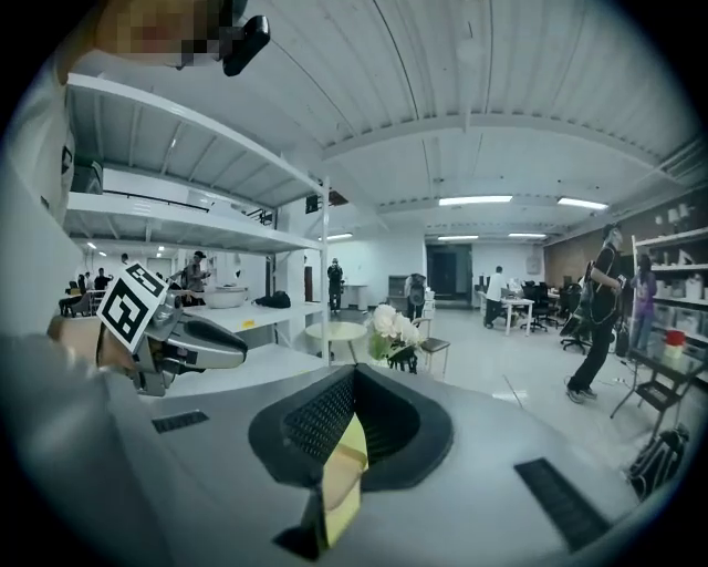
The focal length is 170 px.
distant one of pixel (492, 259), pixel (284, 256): pixel (492, 259)
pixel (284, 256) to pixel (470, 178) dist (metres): 3.0
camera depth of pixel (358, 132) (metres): 1.5
